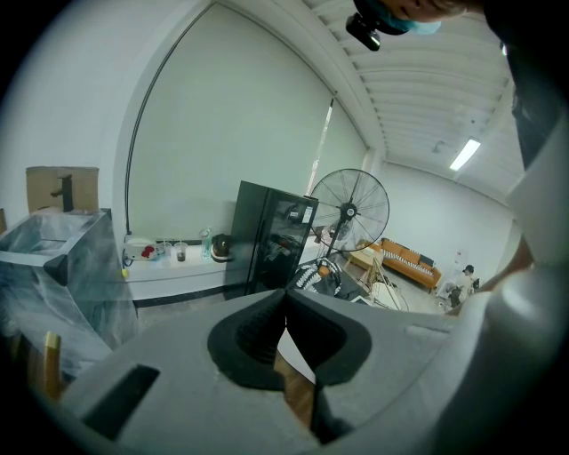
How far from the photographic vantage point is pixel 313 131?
141.0cm

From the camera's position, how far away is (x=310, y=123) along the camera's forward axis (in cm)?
133.3

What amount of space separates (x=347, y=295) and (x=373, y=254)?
1589 millimetres

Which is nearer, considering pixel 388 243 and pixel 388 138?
pixel 388 138

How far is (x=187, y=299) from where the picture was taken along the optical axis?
2.956 feet

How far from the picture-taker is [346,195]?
1198 millimetres

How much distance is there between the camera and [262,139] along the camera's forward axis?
3.523ft

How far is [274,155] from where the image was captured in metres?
1.212

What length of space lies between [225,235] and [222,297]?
0.589m

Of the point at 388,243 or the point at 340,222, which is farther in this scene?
the point at 388,243

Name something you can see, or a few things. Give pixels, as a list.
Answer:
- slipper (290,350)

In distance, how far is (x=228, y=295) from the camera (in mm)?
1041

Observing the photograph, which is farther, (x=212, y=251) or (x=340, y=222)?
(x=340, y=222)

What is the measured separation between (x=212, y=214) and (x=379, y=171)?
12.984 ft

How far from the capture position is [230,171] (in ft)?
3.303

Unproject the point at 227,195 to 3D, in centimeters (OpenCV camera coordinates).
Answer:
(-48.0, -23.2, 106.6)

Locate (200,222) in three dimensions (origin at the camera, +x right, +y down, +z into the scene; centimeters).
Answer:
(-68.3, -0.7, 99.2)

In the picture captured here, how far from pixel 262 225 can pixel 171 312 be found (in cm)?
103.9
